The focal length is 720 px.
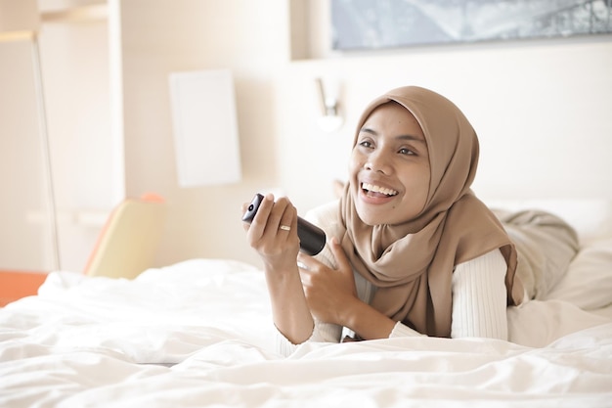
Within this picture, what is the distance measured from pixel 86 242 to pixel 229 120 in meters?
1.29

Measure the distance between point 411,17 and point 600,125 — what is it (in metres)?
0.96

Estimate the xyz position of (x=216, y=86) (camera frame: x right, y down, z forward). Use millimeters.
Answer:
(-433, -568, 3506)

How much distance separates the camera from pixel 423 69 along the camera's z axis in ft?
10.5

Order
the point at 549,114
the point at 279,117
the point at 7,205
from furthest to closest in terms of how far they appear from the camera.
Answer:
the point at 7,205, the point at 279,117, the point at 549,114

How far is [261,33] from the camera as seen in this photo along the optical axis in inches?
141

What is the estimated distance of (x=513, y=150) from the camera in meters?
3.08

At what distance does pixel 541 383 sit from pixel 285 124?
2510 mm

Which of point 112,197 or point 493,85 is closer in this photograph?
point 493,85

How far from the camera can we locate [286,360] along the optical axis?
4.16ft

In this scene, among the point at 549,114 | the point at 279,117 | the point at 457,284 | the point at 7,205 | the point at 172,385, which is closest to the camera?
the point at 172,385

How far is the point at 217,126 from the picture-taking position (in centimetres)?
351

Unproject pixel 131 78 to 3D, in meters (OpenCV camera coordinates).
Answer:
(-0.90, -0.65, 3.74)

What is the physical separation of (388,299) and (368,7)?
6.62ft

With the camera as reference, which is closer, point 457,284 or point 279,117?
point 457,284

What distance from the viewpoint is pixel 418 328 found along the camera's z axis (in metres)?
1.69

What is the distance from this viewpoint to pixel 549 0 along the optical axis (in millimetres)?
3045

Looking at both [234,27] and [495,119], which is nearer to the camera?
[495,119]

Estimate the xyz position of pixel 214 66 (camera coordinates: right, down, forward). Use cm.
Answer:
(-47, -71, 371)

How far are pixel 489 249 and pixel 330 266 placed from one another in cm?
40

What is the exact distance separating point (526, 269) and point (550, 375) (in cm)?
83

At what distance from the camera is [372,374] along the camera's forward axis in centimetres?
122

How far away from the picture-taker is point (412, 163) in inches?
62.9
